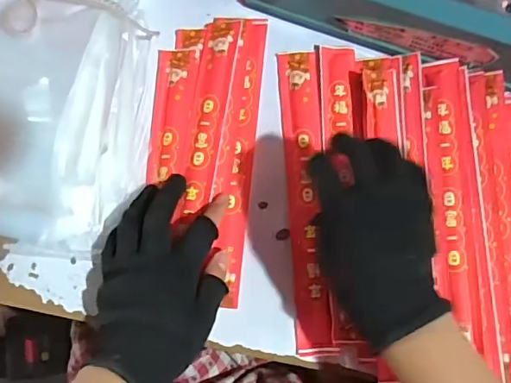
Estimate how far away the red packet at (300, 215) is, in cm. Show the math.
Edge pixels: (296, 51), (317, 359)
Physical span ≈ 27.6 cm
Apparent span = √((317 - 296)² + (359 - 51)²) = 309 px
Focal length ≈ 480 px
Depth = focal length · physical span / apparent span = 480 · 27.6 / 309 = 42.9 cm
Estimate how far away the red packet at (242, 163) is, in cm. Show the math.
Edge pixels: (253, 19), (222, 307)
Physical span ≈ 26.1 cm
Apparent span = √((253 - 222)² + (307 - 19)²) = 290 px
Depth = focal length · physical span / apparent span = 480 · 26.1 / 290 = 43.2 cm
